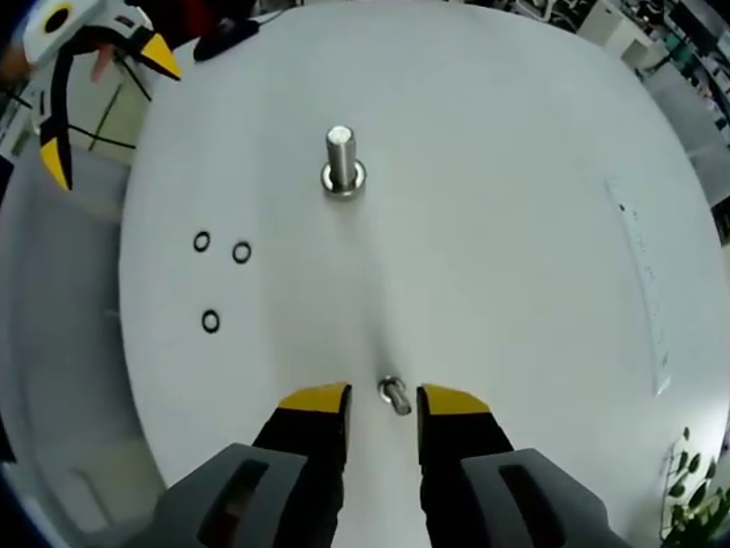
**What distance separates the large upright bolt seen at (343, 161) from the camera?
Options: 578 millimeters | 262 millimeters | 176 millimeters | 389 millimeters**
176 millimeters

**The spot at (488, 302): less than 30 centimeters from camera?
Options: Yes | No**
Yes

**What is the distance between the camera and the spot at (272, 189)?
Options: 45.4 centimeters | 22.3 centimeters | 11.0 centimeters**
22.3 centimeters

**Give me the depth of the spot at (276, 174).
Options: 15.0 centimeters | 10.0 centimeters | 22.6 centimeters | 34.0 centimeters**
22.6 centimeters

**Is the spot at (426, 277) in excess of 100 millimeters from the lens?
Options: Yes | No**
Yes

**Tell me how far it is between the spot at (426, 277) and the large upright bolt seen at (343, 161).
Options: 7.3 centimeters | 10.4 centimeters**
10.4 centimeters

